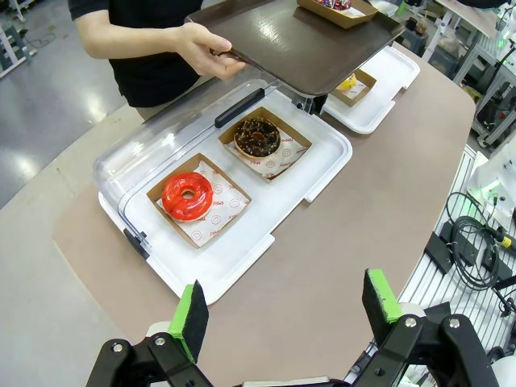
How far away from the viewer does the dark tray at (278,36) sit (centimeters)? 47.0cm
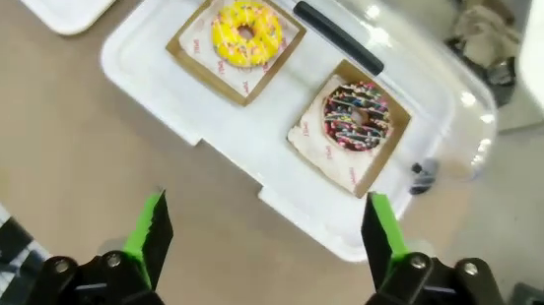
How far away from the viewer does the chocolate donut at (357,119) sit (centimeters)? 46.1cm
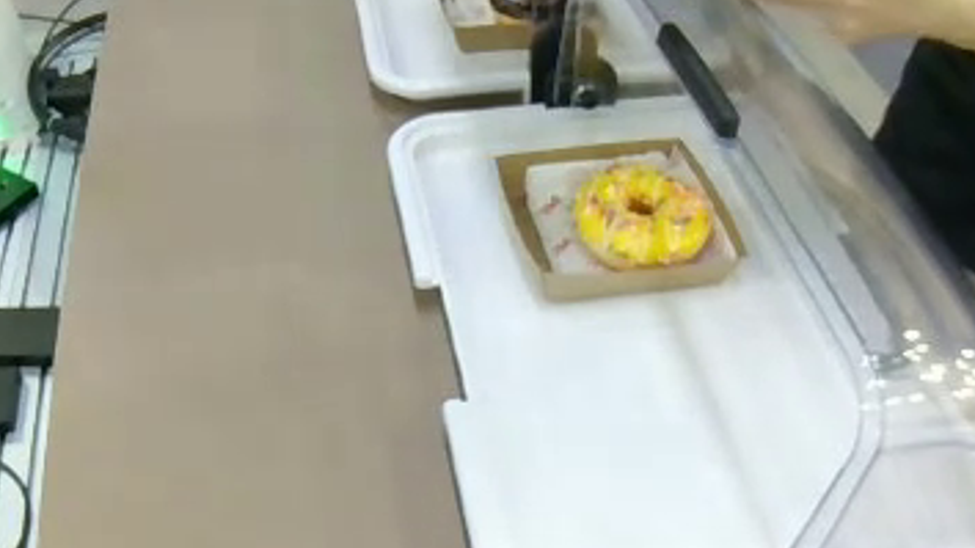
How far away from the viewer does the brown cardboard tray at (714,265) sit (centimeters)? 62.9cm
